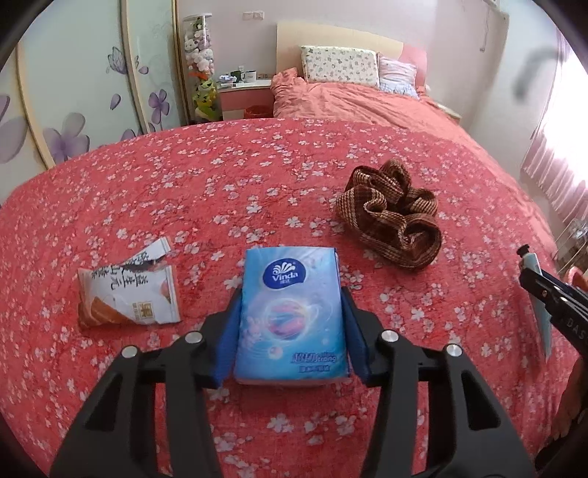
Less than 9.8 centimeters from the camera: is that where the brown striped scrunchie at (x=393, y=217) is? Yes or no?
No
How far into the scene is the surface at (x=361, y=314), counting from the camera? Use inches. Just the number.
3.7
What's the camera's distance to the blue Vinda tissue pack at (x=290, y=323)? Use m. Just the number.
0.101
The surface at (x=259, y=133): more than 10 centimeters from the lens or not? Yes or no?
Yes
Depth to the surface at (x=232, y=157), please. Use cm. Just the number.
22.9
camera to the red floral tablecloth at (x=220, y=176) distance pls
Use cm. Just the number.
20.7
